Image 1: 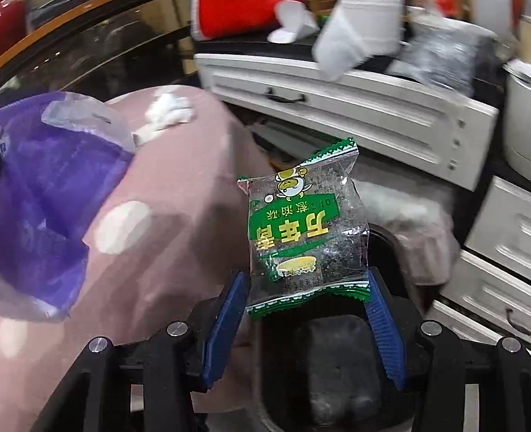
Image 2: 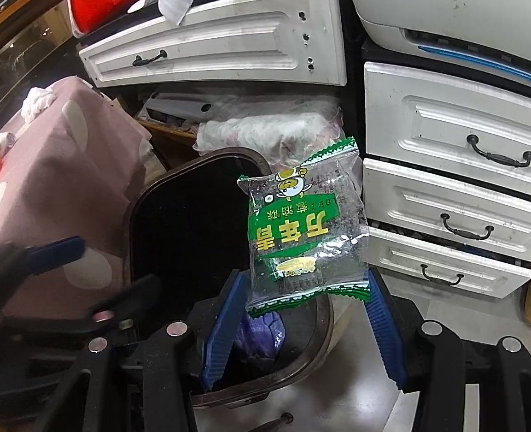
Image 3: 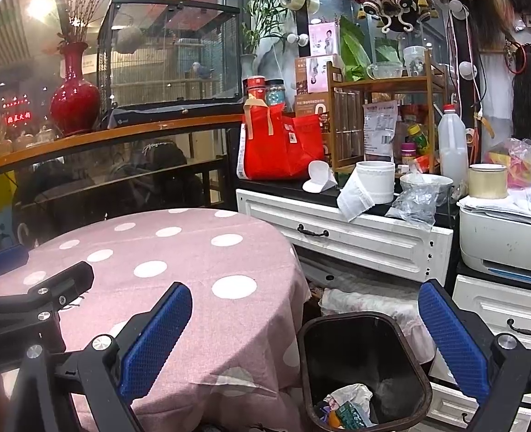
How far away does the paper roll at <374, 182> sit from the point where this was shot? 0.640m
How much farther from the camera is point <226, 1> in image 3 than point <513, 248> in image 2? 0.935m
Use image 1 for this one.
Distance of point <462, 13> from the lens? 0.308m
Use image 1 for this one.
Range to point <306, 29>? 0.463m
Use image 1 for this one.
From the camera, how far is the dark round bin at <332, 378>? 0.517m
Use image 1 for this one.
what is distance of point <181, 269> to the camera 0.214m
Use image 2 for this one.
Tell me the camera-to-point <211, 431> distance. 0.625m
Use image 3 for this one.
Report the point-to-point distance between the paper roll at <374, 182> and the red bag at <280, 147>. 0.369m
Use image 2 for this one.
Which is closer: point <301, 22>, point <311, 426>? Point <301, 22>
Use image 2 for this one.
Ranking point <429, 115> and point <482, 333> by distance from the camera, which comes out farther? Point <482, 333>
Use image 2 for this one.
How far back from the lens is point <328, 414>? 0.590m
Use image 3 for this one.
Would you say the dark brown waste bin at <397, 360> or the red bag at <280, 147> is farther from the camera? The red bag
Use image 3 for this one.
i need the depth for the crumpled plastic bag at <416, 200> 0.534m
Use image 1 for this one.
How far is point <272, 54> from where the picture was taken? 0.523m
